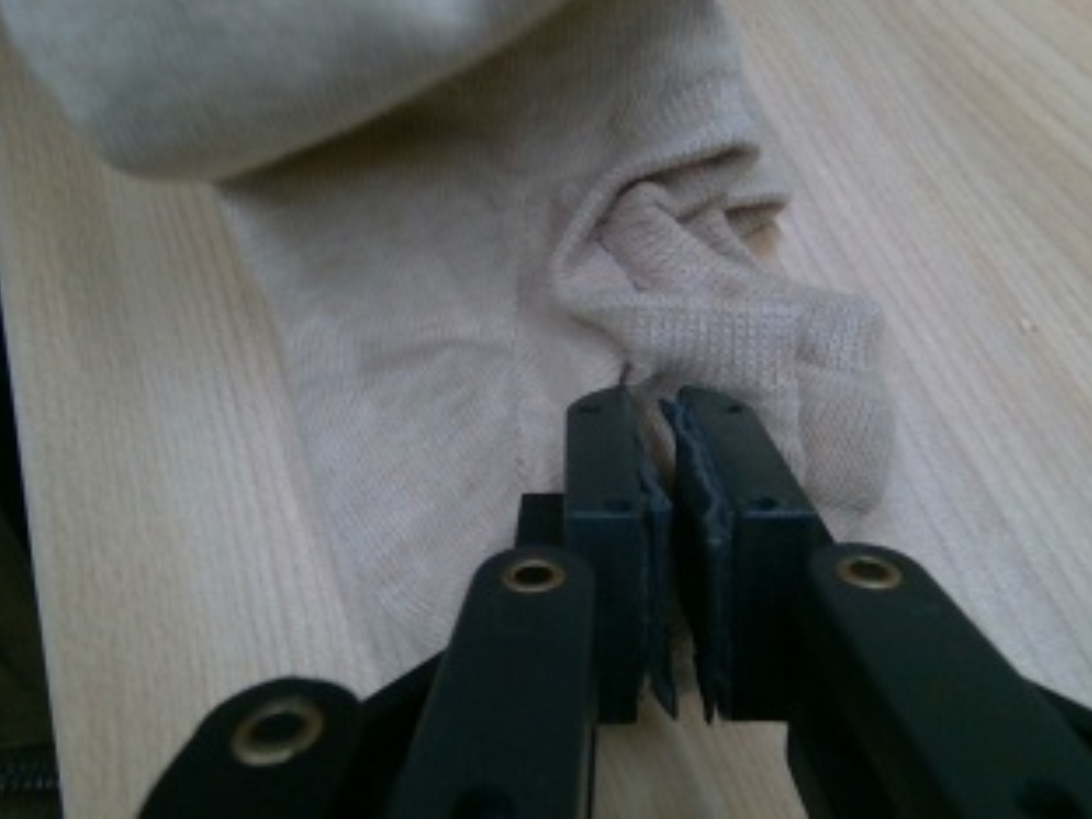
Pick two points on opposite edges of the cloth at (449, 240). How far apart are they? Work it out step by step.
True size ~ 8.6 cm
Edges: (277, 330), (743, 89)
Apparent size = sqrt((743 - 277)**2 + (330 - 89)**2) = 525 px
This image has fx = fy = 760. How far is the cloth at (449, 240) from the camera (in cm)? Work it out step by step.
Distance from the camera = focal length * true size / apparent size = 760 * 8.6 / 525 = 12.4 cm
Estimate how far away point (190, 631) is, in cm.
11.1
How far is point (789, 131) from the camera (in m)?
0.142
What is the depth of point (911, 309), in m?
0.126
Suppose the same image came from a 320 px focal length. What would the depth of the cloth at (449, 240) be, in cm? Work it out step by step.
Distance from the camera = focal length * true size / apparent size = 320 * 8.6 / 525 = 5.2 cm
